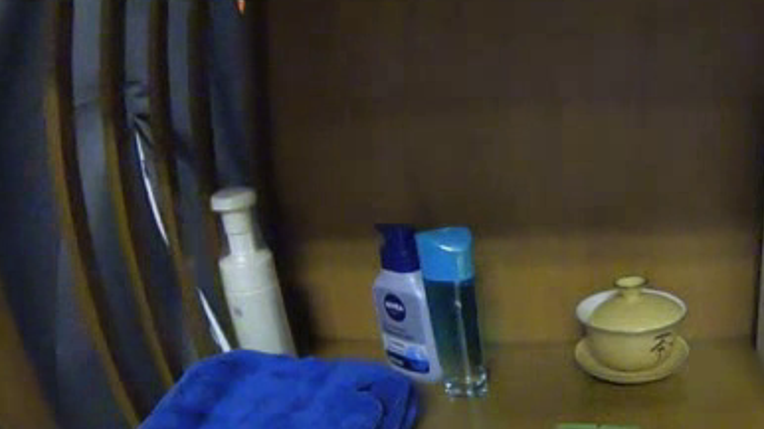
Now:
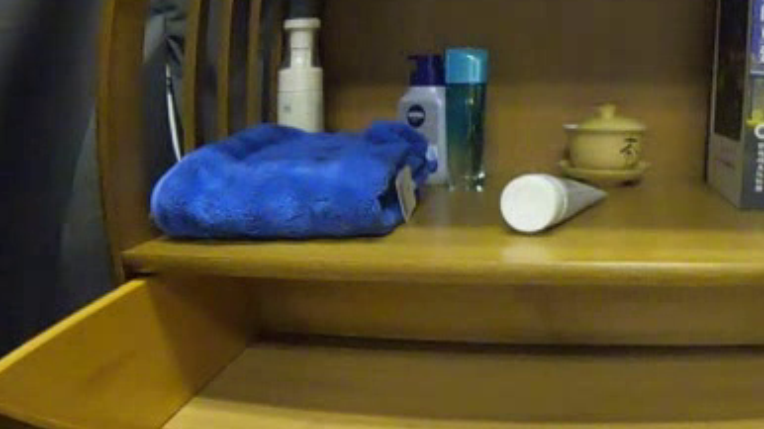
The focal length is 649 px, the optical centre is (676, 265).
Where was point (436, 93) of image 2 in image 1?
[415, 284]
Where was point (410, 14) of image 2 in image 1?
[372, 148]
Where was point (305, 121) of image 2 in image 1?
[264, 329]
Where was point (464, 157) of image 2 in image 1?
[458, 359]
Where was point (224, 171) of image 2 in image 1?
out of view
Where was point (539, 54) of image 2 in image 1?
[540, 193]
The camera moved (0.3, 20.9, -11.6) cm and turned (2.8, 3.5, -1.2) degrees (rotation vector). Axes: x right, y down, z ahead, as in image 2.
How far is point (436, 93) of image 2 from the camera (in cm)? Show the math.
Match in image 1: (415, 284)
Lens distortion: too large to triangulate
Estimated depth ~ 54.2 cm
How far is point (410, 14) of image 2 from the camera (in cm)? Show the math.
Match in image 1: (372, 148)
Lens distortion: too large to triangulate
Estimated depth ~ 59.9 cm
